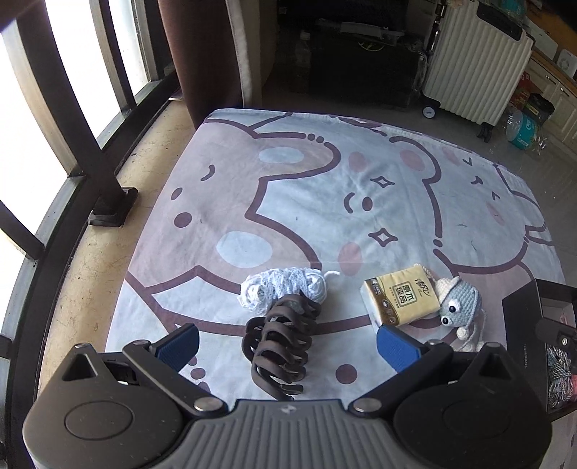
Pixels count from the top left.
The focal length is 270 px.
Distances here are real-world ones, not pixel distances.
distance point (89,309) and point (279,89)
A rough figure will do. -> ~85 cm
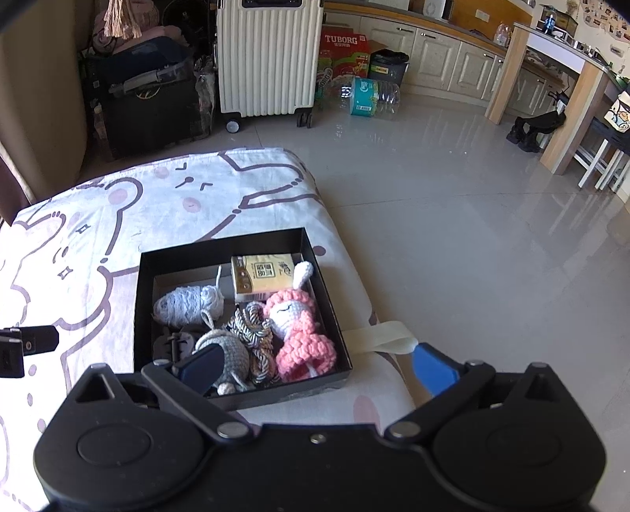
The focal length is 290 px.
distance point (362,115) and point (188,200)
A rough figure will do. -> ~95 cm
